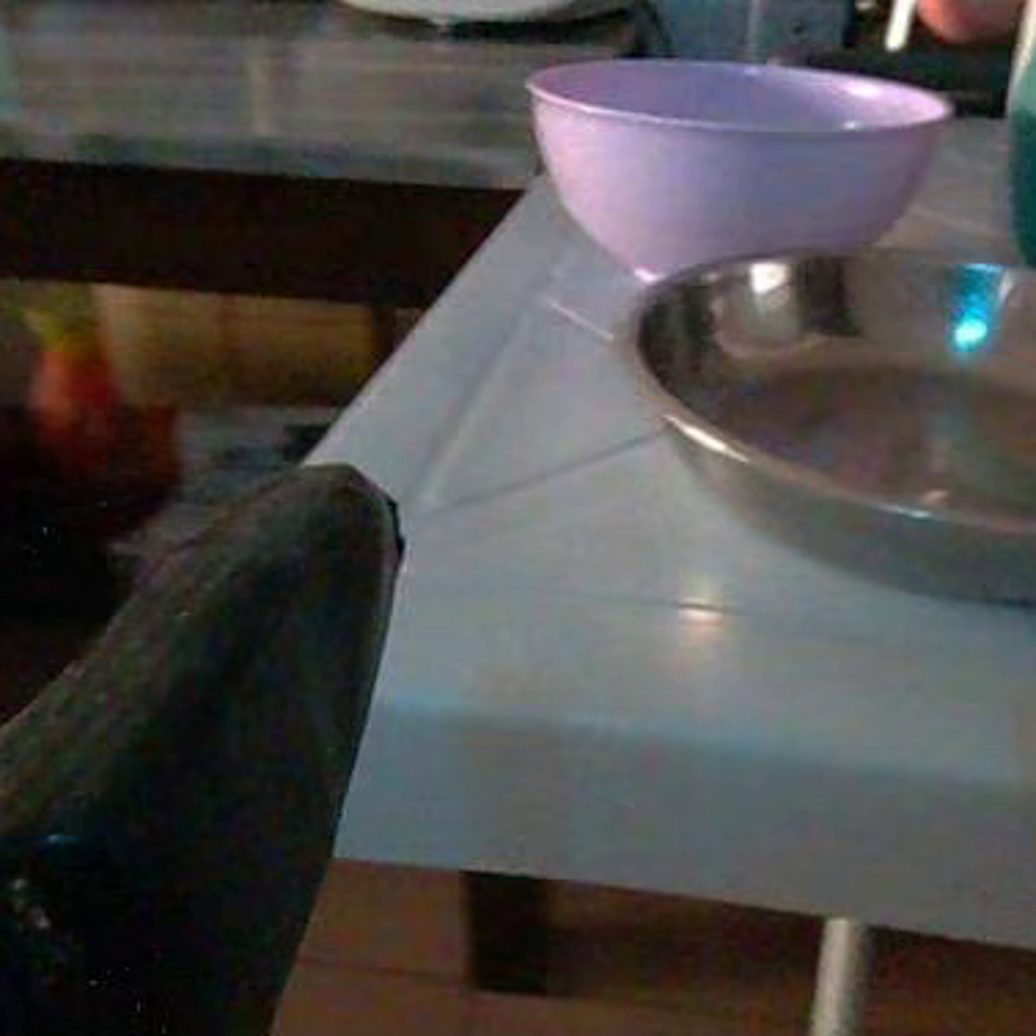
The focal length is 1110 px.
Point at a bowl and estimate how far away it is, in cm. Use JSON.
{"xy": [685, 166], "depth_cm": 32.8}
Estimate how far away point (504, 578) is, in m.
0.210
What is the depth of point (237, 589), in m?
0.074
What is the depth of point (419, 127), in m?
0.592
